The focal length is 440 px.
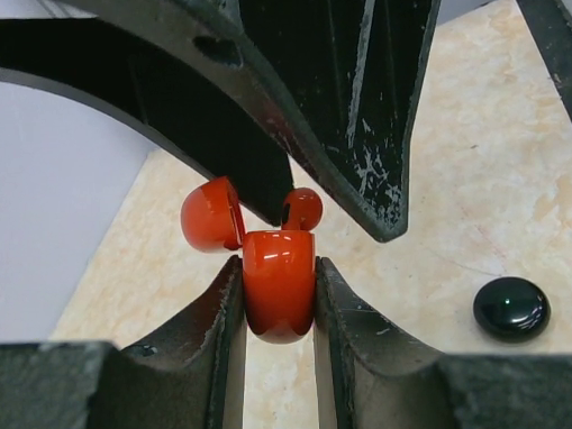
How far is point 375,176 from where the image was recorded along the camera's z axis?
0.115 meters

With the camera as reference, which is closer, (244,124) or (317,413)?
(244,124)

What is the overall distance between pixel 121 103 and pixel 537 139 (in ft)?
1.317

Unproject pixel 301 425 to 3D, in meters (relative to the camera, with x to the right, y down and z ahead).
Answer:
(0.012, 0.168, 0.350)

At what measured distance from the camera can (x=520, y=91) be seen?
46.2cm

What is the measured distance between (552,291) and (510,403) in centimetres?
33.6

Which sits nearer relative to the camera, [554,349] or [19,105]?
[554,349]

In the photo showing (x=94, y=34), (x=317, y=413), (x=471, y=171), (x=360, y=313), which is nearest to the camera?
(x=360, y=313)

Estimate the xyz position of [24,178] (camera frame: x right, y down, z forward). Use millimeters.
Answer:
(-409, -57, 675)

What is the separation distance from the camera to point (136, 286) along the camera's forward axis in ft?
1.999

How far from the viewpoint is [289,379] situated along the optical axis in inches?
15.09

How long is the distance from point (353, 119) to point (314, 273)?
0.042 m

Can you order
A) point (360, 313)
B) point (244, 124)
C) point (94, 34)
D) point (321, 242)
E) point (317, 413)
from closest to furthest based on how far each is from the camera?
point (360, 313) < point (94, 34) < point (244, 124) < point (317, 413) < point (321, 242)

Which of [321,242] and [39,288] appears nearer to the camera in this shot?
[321,242]

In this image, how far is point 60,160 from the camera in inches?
29.05

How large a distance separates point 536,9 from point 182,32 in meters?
0.632

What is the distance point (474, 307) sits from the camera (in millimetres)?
321

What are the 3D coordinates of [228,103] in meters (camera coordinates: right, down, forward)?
(-0.020, -0.038, 0.150)

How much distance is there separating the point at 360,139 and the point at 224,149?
0.057m

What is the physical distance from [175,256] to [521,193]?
429 mm

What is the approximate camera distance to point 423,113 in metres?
0.526

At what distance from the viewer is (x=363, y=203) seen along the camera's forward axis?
0.113m

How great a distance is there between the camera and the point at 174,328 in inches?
3.46
